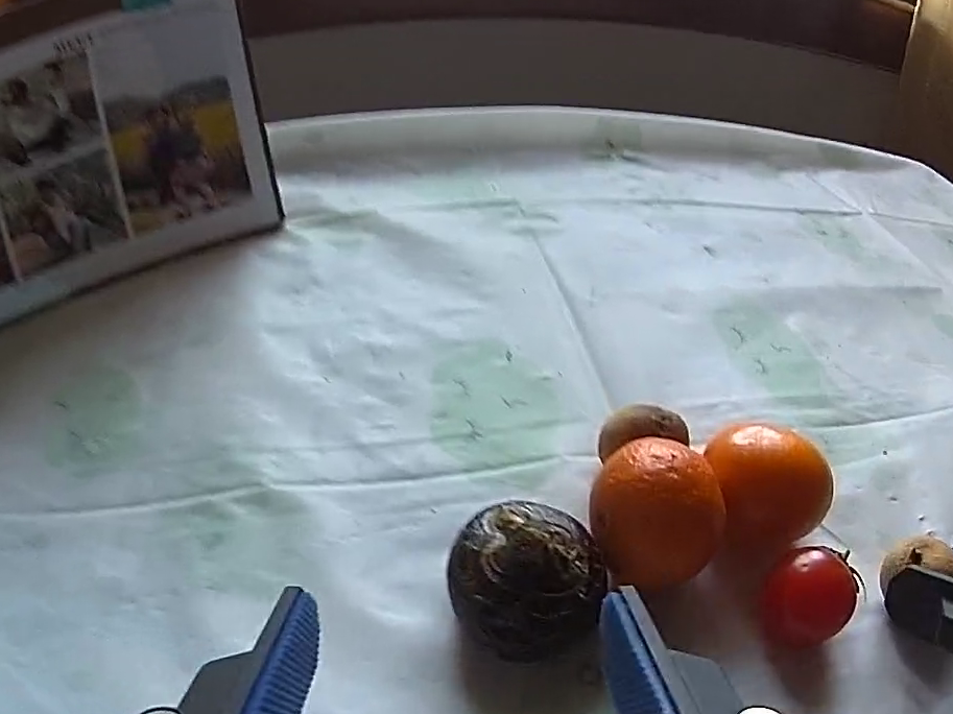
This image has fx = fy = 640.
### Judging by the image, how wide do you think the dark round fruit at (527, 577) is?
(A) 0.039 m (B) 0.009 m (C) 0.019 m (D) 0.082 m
A

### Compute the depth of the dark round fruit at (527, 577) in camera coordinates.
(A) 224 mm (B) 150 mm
B

